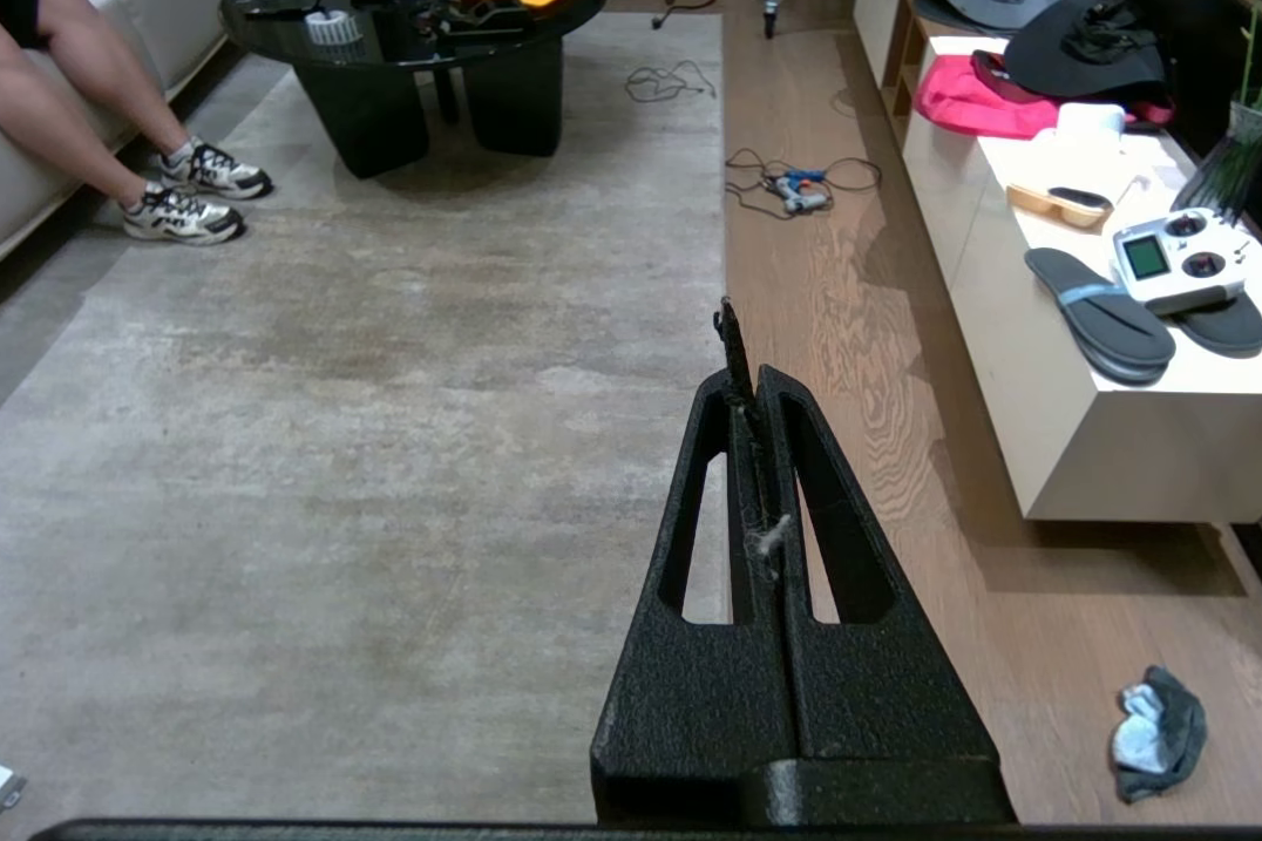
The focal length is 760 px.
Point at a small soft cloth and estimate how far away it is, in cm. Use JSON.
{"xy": [1162, 731], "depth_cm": 105.9}
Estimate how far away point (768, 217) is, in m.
1.978
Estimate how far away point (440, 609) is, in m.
1.214
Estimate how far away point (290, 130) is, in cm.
222.3
